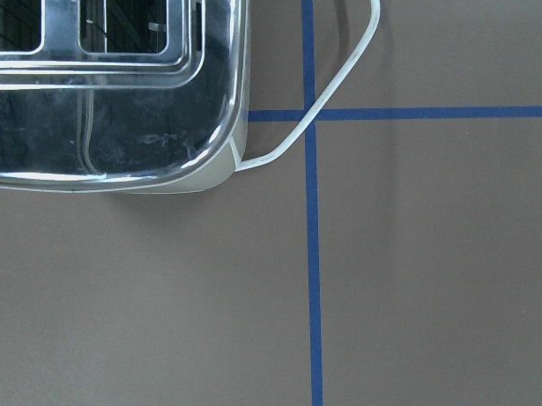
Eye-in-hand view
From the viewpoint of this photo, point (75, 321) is 36 cm away.
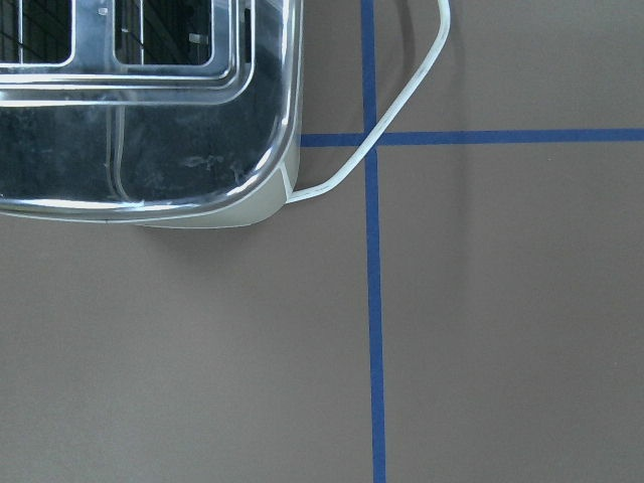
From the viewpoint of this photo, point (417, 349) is 37 cm away.
